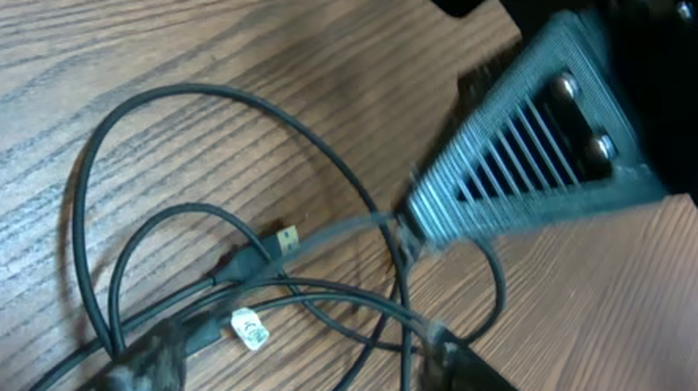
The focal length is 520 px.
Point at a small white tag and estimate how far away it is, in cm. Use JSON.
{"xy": [247, 323], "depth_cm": 22.1}
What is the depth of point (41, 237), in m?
0.185
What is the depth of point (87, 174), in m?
0.198
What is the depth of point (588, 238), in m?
0.404
